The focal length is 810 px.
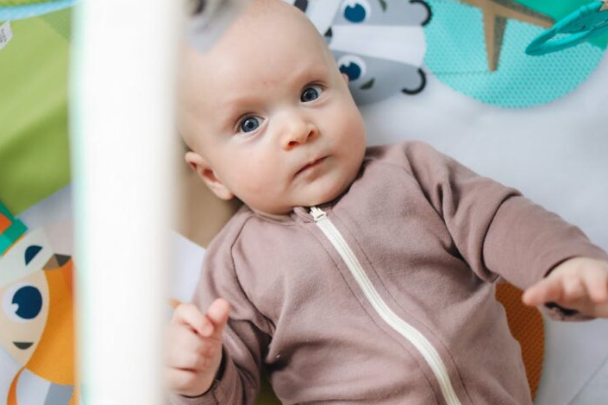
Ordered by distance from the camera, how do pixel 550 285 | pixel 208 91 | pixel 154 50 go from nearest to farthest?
1. pixel 154 50
2. pixel 550 285
3. pixel 208 91

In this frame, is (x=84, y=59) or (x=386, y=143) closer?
(x=84, y=59)

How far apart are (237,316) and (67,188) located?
9.6 inches

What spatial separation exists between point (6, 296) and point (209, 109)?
0.29m

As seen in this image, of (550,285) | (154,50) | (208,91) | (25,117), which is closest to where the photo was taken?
(154,50)

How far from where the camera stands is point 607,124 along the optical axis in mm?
838

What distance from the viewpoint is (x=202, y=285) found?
0.75m

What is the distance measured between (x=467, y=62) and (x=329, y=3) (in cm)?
16

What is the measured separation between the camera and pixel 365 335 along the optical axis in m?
0.68

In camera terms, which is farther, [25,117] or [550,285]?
[25,117]

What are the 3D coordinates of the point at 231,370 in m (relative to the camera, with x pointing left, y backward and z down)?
(0.06, -0.68, 0.14)

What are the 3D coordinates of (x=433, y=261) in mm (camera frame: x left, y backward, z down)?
(-112, -707, 51)

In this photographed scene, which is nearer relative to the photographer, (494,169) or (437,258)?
(437,258)

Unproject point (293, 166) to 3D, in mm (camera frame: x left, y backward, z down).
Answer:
(9, -688, -31)

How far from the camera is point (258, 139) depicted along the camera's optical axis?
0.69 m

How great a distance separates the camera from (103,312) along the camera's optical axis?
0.27m

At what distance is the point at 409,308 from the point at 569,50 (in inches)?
13.7

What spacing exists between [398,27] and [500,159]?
0.59 feet

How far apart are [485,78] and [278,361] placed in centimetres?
37

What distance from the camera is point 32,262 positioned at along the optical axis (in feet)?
2.61

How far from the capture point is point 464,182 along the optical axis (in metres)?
0.71

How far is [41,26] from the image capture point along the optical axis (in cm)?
85

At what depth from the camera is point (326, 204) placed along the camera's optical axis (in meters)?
0.74
